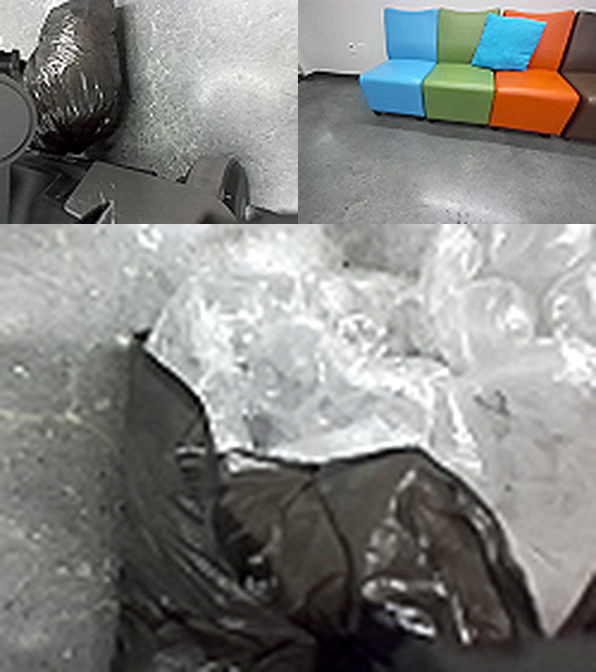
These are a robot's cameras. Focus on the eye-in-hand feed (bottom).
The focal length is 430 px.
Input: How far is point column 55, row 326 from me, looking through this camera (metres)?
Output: 0.15 metres
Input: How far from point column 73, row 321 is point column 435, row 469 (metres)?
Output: 0.13 metres
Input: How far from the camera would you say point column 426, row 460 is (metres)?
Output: 0.13 metres
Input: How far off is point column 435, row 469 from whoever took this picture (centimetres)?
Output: 13 centimetres
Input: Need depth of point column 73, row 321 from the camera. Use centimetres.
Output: 15 centimetres
